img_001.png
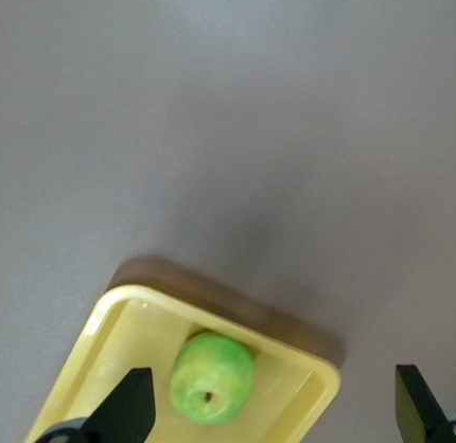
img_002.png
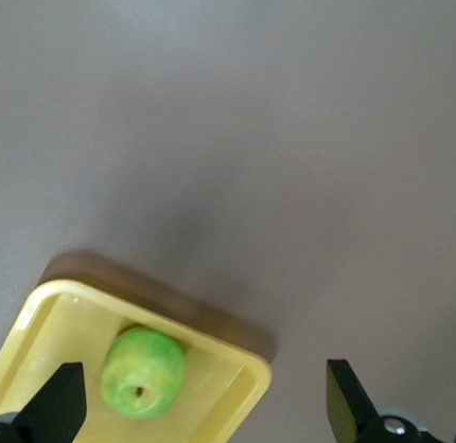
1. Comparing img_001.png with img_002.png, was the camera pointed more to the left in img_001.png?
yes
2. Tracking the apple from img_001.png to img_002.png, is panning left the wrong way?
no
